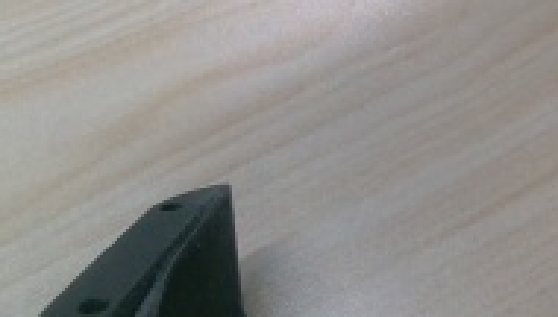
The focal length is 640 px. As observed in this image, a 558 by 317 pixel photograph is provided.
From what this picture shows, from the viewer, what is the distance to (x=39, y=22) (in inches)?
6.13

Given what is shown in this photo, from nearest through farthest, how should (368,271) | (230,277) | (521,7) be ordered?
1. (230,277)
2. (368,271)
3. (521,7)

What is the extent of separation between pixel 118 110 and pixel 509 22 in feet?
0.29

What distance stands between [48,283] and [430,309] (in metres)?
0.07

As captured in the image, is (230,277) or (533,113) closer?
(230,277)

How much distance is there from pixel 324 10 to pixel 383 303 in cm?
6.9

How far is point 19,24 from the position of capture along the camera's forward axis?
0.16 meters

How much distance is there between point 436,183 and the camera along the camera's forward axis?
12.2 centimetres

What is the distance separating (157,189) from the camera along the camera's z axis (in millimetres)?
131

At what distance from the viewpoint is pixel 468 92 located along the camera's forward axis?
13.1cm

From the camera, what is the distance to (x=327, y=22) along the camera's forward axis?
14.5cm

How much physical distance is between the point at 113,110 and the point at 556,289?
96 mm

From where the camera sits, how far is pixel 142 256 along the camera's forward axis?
78mm

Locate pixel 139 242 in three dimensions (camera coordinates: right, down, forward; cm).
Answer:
(-1.6, 1.0, 8.1)

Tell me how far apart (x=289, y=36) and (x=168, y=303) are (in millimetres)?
83

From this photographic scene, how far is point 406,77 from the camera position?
5.32 inches

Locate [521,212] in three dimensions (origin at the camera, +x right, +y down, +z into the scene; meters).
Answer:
(0.047, 0.010, 0.116)

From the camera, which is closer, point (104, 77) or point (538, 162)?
point (538, 162)

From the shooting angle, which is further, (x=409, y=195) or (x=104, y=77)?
(x=104, y=77)

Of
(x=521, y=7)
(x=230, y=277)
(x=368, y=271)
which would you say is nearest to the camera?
(x=230, y=277)

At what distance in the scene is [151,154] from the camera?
134 millimetres

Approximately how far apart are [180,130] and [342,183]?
0.04 meters

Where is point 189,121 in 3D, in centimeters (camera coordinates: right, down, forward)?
(-1.7, -0.7, 13.7)
